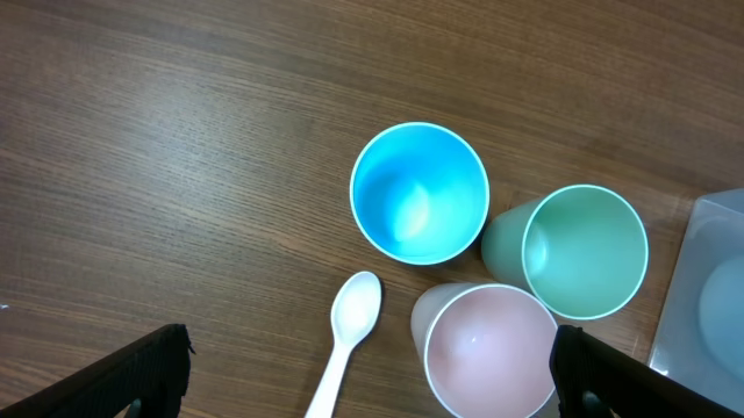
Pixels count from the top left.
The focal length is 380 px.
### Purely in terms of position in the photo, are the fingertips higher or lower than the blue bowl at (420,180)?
Lower

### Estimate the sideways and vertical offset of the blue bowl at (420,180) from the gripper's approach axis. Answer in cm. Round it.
4 to the right, 3 down

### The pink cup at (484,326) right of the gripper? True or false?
True

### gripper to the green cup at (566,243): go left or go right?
right

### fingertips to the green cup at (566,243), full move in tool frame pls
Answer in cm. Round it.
14 to the right, 7 down, 16 forward

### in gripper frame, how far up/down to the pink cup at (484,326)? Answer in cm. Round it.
11 down

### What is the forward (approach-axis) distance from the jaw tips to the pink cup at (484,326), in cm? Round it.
12

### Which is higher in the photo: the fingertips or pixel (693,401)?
The fingertips

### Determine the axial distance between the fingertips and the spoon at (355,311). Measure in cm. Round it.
14

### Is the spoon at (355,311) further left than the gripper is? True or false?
True

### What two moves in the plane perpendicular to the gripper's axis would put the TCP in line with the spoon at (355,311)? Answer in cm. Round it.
1 to the left, 11 down

